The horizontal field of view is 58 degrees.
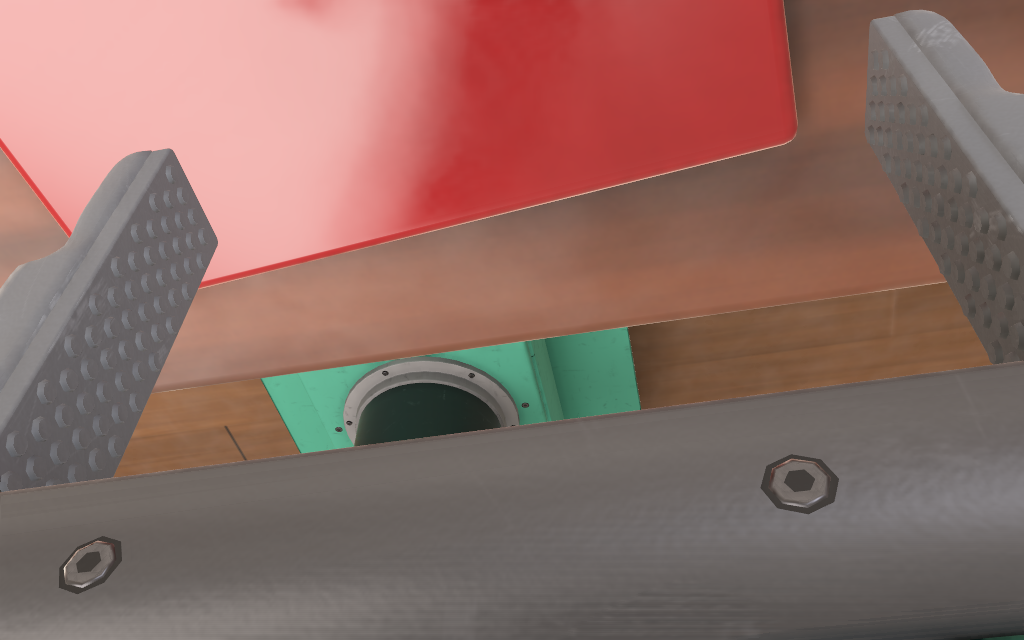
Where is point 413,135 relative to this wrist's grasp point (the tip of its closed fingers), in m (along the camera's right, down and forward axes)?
(-0.023, -0.013, 0.059)

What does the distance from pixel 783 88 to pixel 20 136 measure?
0.173 m

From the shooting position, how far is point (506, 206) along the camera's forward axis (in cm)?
22.1

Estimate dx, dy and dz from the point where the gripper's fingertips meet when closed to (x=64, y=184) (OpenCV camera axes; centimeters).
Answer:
(-10.7, -0.3, 6.9)

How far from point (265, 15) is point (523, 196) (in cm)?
7.0

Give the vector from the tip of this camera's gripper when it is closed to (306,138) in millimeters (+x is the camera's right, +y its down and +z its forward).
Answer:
(-47, -12, 60)

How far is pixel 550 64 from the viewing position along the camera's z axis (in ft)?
0.646

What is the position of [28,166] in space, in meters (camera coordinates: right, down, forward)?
(-0.114, -0.036, 0.216)

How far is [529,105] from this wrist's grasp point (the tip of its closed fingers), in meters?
0.057

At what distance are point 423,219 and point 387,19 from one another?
0.051 meters

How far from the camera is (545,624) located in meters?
0.056

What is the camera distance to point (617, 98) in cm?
20.2

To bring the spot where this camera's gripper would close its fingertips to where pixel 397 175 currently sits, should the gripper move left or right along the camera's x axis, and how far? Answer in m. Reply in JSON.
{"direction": "left", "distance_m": 0.027}

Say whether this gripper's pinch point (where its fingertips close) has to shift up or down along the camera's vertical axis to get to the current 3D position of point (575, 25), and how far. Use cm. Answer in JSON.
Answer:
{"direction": "up", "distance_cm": 3.2}

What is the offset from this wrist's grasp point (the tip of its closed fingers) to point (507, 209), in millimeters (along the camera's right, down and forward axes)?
(-1, 3, 72)

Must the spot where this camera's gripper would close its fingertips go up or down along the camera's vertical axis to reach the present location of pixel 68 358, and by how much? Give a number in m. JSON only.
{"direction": "down", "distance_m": 0.034}

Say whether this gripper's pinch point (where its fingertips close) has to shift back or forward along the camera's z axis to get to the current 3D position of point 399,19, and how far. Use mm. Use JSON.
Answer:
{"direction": "forward", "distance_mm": 41}

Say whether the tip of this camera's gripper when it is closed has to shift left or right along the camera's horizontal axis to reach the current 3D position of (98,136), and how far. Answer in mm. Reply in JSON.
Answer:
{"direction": "left", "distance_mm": 95}

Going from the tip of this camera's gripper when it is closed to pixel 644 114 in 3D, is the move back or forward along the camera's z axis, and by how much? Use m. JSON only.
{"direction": "forward", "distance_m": 0.055}

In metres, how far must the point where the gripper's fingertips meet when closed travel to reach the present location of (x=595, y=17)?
0.055
